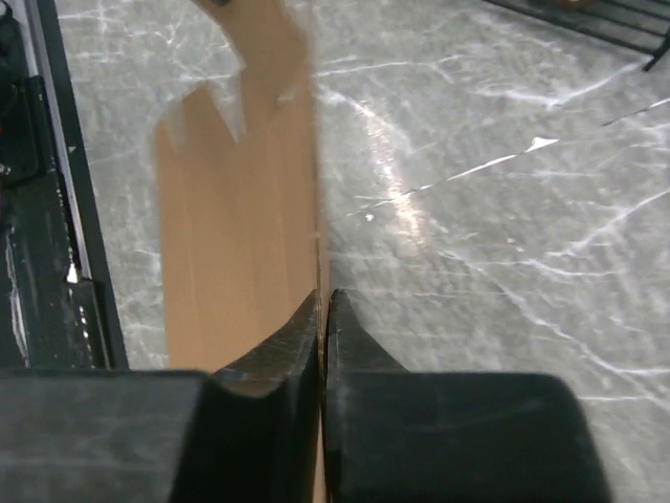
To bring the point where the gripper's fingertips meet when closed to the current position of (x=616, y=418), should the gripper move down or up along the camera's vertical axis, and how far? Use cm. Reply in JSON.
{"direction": "down", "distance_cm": 11.3}

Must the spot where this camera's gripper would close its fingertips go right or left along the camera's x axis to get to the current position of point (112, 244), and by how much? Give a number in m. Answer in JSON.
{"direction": "left", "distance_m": 0.221}

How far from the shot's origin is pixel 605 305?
329 millimetres

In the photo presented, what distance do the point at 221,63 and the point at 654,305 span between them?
44.8 cm

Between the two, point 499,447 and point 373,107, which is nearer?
point 499,447

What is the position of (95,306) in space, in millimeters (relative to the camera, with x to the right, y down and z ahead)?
(-240, 56, 397)

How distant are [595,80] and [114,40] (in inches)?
19.00

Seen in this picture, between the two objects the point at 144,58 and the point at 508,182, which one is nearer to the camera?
the point at 508,182

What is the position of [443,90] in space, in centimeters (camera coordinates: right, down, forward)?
(9.2, -14.6, 37.7)

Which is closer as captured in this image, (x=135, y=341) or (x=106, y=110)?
(x=135, y=341)

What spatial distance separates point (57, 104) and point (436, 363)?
0.471 m

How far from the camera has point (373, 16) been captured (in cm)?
40.0

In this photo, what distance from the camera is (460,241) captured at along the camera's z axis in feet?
1.160

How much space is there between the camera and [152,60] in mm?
430

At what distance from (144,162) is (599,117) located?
424 millimetres

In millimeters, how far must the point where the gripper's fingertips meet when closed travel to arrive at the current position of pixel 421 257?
220

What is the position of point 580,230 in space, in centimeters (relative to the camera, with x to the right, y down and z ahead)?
(19.8, -1.6, 34.1)

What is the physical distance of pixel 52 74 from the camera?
447mm

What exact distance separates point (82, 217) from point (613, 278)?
0.495 metres

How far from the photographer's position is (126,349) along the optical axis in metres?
0.383

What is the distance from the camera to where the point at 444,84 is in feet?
1.240

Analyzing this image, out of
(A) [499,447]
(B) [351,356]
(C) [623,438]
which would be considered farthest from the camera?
(C) [623,438]

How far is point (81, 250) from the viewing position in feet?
1.345

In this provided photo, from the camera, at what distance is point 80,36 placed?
0.450 m

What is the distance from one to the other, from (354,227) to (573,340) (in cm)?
20.2

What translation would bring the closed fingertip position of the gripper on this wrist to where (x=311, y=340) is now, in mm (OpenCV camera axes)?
(-2, 3, -52)

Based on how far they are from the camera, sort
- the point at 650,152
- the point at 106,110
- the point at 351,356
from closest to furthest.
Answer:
the point at 351,356, the point at 650,152, the point at 106,110
